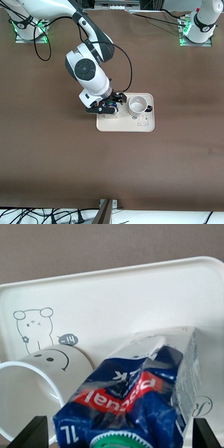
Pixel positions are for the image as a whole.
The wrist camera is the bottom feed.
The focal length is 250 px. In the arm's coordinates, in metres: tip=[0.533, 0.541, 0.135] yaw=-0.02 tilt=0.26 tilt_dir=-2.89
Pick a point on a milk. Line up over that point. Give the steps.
Milk: pixel (130, 391)
Where the gripper would land: (122, 423)
Gap right in the picture ≈ 0.012 m
Gap up in the picture ≈ 0.034 m
Picture right, in the arm's axes = (cos(yaw), sin(yaw)) = (cos(-0.02), sin(-0.02)) = (1.000, -0.020)
Picture up, in the arm's axes = (-sin(yaw), cos(yaw)) = (0.020, 1.000)
Move = gap right * picture right + gap up * picture up = 0.012 * (1.000, -0.020) + 0.034 * (0.020, 1.000) = (0.013, 0.034) m
New position = tip + move = (0.533, 0.541) + (0.013, 0.034) = (0.546, 0.575) m
Distance to move = sqrt(0.013^2 + 0.034^2) = 0.036 m
Already lined up (within 0.02 m)? 0.036 >= 0.02, so no
